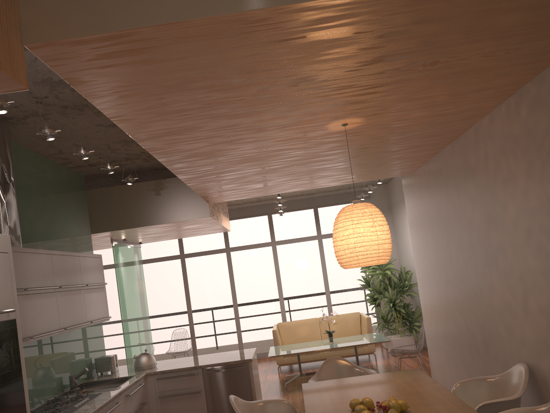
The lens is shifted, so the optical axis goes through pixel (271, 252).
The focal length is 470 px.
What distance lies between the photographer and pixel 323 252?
10383 millimetres

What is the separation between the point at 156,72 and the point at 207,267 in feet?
27.6

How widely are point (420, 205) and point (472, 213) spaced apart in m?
1.54

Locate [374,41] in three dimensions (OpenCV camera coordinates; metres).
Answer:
(0.47, -0.97, 2.18)

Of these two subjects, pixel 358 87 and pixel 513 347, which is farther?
pixel 513 347

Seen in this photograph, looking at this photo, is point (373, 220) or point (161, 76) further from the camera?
point (373, 220)

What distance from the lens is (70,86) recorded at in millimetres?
3556

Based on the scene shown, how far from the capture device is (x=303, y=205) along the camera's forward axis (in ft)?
34.1

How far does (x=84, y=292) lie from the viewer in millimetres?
4775

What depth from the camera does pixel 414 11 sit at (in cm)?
196

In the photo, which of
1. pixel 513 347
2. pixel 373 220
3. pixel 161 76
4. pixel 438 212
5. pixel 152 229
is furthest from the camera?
pixel 152 229

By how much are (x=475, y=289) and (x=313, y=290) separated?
604 cm

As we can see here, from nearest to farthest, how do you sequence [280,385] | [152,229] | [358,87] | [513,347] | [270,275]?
[358,87] → [513,347] → [152,229] → [280,385] → [270,275]

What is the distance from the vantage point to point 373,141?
402 centimetres

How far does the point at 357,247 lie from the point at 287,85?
1.19m

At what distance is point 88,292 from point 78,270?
29 cm

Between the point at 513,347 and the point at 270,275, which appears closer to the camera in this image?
the point at 513,347

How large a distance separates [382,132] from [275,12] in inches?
83.7

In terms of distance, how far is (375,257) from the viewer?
3.19m

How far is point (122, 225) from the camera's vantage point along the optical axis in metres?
6.09

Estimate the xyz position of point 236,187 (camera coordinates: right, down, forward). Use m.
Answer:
(-0.39, -0.72, 5.26)

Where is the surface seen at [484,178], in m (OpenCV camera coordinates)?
(1.75, -0.61, 3.91)

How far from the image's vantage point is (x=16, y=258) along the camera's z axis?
3.65 metres
